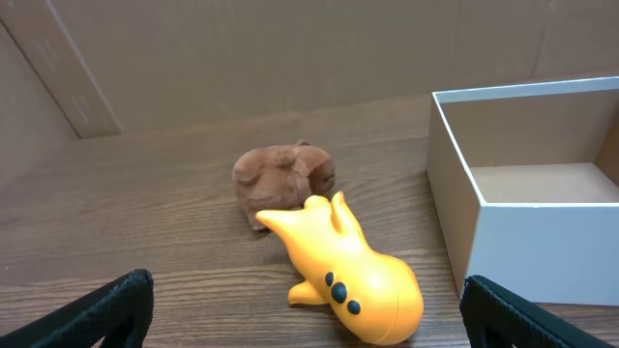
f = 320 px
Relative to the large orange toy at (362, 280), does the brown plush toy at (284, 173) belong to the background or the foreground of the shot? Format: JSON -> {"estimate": "the background"}
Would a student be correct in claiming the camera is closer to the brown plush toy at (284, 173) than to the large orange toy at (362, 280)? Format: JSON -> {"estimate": "no"}
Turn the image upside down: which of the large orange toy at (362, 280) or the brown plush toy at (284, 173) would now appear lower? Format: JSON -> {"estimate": "the brown plush toy"}
